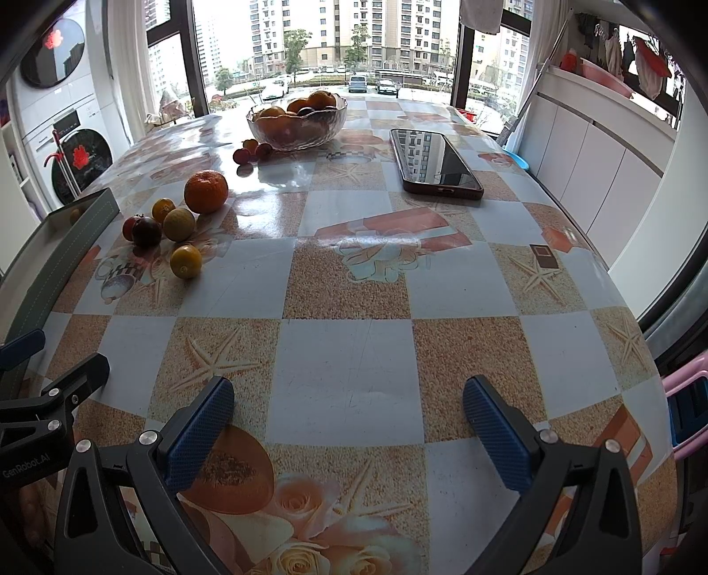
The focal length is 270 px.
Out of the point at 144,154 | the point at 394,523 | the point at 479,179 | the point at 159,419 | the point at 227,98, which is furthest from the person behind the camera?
the point at 227,98

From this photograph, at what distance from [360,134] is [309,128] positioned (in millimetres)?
89

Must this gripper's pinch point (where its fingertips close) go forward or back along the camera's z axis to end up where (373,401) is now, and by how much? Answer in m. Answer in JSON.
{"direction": "back", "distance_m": 0.019}

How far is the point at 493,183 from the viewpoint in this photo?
0.23 meters

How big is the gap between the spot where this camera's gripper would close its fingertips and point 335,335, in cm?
2.2

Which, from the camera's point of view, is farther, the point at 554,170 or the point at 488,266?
the point at 554,170

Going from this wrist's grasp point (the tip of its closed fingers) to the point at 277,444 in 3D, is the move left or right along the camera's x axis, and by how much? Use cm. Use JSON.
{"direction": "left", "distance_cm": 2.9}

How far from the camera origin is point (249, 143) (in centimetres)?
27.0

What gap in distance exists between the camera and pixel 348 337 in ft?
0.42

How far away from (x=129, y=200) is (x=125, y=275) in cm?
17.0

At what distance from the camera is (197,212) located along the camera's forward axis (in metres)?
0.19

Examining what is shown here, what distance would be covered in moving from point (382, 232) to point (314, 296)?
0.220 feet

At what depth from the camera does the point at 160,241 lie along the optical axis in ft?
0.60

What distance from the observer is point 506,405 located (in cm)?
8.0

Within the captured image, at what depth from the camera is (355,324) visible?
0.438ft

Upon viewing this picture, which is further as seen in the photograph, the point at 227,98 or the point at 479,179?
the point at 227,98

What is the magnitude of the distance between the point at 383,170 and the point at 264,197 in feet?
0.38

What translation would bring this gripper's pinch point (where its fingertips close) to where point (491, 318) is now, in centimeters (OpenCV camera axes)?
(7.8, -2.8, 0.5)

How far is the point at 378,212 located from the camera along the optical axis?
7.52 inches

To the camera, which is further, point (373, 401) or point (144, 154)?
point (144, 154)

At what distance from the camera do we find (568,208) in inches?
41.64

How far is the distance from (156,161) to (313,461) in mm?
475

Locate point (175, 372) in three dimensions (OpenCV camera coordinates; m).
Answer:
(-0.088, 0.036, 0.116)

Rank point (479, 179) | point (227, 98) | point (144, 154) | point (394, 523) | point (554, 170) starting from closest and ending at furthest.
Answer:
point (394, 523)
point (479, 179)
point (144, 154)
point (554, 170)
point (227, 98)

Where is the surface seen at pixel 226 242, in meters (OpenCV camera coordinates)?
(-0.084, -0.042, 0.174)

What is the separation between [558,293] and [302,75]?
136.57 inches

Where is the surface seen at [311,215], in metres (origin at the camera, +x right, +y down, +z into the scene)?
(-0.026, -0.063, 0.190)
